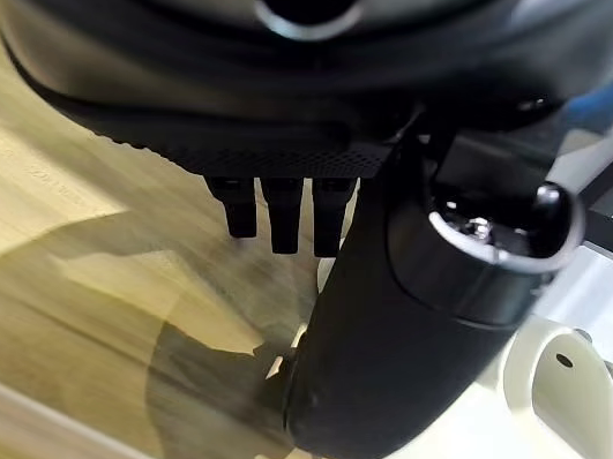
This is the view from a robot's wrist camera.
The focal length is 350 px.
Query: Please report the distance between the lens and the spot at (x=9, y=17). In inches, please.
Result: roughly 1.8 in
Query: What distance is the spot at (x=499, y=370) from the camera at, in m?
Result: roughly 0.147 m
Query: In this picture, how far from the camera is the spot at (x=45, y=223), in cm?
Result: roughly 12.7 cm
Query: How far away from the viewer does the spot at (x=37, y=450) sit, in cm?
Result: roughly 8.1 cm
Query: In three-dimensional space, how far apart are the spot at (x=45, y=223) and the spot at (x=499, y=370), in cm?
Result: roughly 18.8 cm
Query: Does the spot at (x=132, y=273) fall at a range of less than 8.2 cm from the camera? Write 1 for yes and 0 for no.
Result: 0
